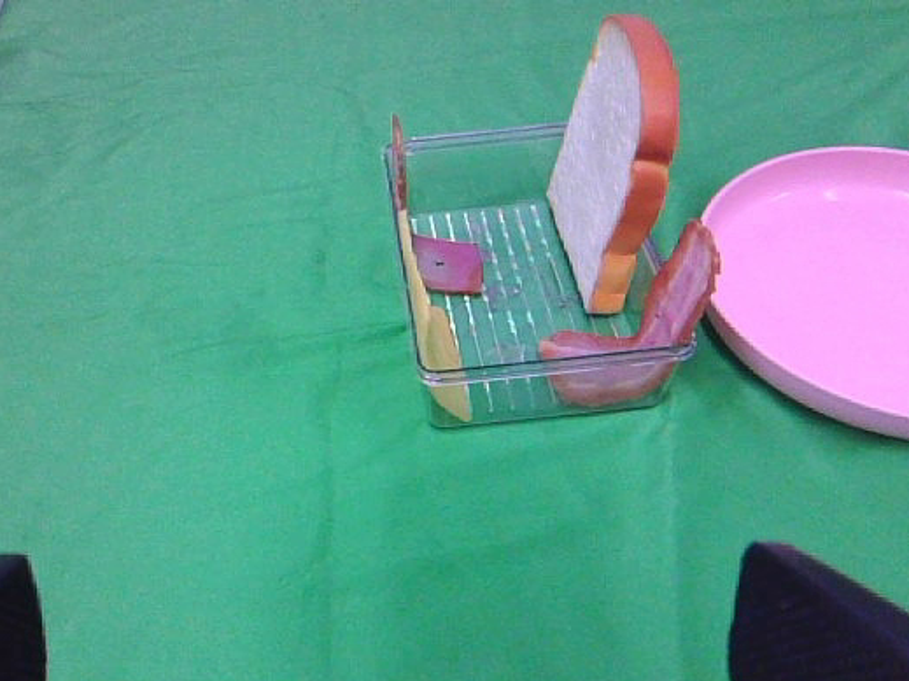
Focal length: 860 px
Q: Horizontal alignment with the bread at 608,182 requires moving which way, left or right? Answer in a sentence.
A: Relative to my fingers, the bread at 608,182 is on my right.
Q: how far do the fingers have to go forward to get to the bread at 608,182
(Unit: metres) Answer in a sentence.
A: In the gripper's forward direction, the gap from the tips to the bread at 608,182 measures 0.351m.
